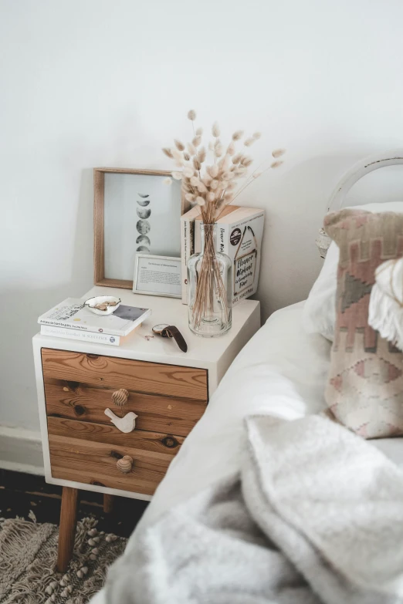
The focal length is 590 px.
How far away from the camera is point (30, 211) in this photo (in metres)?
1.71

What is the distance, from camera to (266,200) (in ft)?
4.96

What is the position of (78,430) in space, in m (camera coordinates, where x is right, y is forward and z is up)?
(-0.29, 1.39, -0.30)

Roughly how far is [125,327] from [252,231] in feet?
1.35

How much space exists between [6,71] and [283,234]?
86cm

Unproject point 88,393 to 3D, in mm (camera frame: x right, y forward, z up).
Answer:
(-257, 1353, -209)

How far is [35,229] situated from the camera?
5.65 ft

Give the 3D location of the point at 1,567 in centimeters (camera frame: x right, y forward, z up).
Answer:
(-51, 151, -67)

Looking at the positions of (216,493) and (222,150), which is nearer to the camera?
(216,493)

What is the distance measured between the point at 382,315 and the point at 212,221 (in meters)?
0.52

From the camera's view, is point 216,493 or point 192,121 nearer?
point 216,493

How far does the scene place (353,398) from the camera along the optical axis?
0.91m

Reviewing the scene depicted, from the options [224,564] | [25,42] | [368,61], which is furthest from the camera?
[25,42]

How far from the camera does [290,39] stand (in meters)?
1.36

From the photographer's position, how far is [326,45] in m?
1.34

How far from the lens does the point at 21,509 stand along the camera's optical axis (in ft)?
5.61

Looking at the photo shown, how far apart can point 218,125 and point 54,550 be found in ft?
3.86

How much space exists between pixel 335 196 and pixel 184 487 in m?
0.81

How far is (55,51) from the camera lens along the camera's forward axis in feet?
5.06

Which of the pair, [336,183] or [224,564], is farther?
[336,183]

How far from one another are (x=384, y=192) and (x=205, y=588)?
1.07 metres

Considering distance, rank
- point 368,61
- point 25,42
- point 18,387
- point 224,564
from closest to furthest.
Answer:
point 224,564
point 368,61
point 25,42
point 18,387

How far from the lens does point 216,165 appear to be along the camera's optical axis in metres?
1.25
